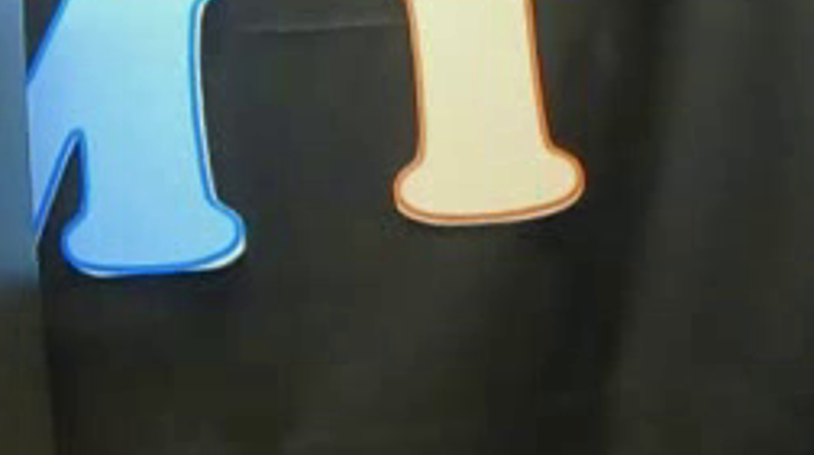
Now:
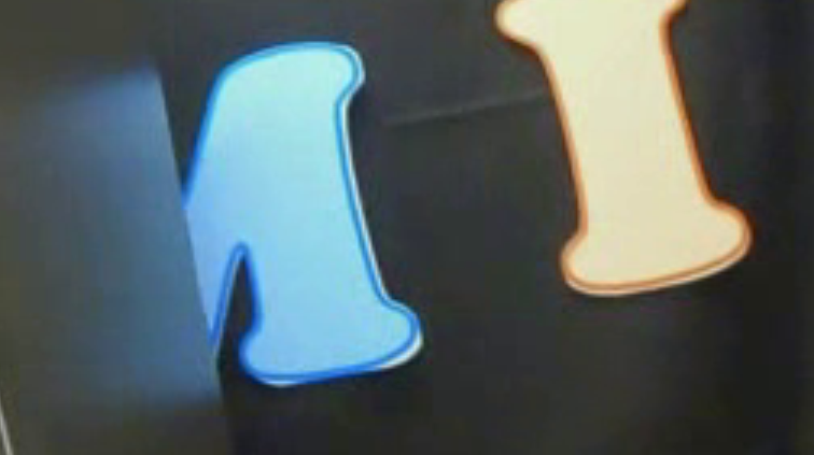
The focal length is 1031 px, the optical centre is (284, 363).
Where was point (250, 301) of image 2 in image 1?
[79, 188]
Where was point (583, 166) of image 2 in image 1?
[428, 96]
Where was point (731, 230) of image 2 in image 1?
[567, 177]
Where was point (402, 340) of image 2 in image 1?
[225, 244]
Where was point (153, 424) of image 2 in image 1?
out of view
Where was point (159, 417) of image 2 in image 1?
out of view
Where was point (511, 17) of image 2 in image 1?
out of view
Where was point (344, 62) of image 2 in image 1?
out of view
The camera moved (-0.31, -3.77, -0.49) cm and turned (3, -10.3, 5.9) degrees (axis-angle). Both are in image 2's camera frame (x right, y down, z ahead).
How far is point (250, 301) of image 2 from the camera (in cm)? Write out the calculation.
Match in image 1: (79, 188)
Lens distortion: too large to triangulate
Depth ≈ 79.5 cm
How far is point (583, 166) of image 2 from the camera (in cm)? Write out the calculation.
Match in image 1: (428, 96)
Lens distortion: too large to triangulate
Depth ≈ 77.6 cm
